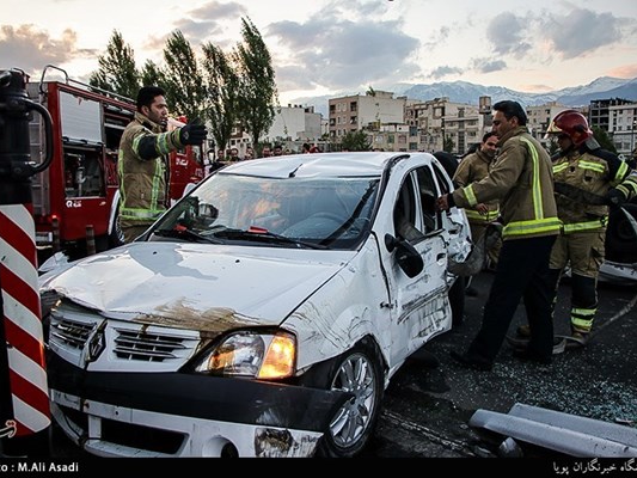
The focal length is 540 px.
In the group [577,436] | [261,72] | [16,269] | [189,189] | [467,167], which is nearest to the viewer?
[16,269]

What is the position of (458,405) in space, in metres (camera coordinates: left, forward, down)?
(-0.89, 3.41, 1.06)

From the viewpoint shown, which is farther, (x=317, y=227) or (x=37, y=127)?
(x=37, y=127)

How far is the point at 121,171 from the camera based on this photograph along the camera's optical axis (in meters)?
4.46

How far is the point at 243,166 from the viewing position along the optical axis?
4035 millimetres

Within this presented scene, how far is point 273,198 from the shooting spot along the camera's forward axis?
11.5 ft

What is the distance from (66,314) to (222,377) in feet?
2.94

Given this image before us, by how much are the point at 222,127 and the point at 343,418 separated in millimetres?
33658

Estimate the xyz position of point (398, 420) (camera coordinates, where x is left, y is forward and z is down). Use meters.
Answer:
(-0.47, 3.17, 1.07)

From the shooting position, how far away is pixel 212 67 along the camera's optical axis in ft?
114

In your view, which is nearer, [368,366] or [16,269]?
[16,269]

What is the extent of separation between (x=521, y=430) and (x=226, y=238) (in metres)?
1.94

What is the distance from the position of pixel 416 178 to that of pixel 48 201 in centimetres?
568

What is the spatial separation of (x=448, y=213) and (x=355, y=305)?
2.11 m

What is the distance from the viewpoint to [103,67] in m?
33.9

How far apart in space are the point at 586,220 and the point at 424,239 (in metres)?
1.77

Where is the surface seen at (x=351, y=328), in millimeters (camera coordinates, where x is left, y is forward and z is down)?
(-158, 2536, 421)

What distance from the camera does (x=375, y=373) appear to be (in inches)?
108

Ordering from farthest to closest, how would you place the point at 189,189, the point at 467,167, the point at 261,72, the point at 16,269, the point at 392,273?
the point at 261,72 > the point at 467,167 > the point at 189,189 > the point at 392,273 > the point at 16,269

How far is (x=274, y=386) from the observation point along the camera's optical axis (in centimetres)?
211

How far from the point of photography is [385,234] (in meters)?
3.15

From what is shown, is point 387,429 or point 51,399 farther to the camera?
point 387,429

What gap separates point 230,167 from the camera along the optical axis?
161 inches
